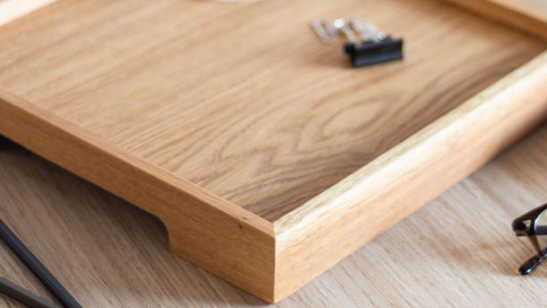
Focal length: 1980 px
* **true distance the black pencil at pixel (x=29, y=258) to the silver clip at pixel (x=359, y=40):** 10.4 inches
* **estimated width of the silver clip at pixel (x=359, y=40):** 1.1 inches
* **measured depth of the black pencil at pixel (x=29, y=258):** 41.7 inches
